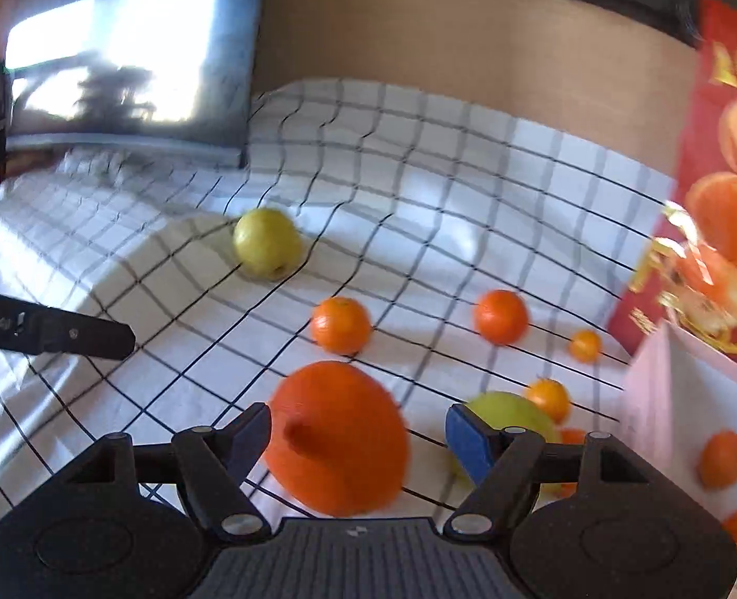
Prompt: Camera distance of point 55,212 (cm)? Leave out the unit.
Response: 35.5

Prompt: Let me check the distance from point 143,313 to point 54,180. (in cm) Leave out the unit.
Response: 36.3

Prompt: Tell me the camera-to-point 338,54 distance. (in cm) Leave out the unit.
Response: 37.8

